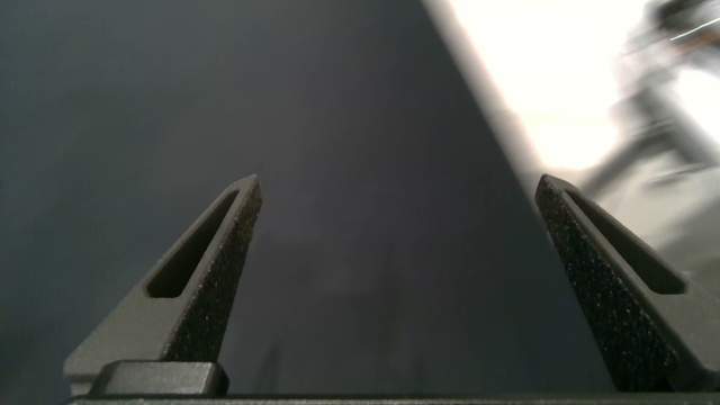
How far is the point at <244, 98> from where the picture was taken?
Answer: 14.7 inches
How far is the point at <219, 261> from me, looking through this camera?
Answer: 3.5 inches
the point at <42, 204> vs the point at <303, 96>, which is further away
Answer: the point at <303, 96>
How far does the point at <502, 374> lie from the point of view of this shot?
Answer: 10.6 inches
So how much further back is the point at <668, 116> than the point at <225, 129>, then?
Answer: 7.3 inches
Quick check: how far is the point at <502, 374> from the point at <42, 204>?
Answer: 14.5 inches
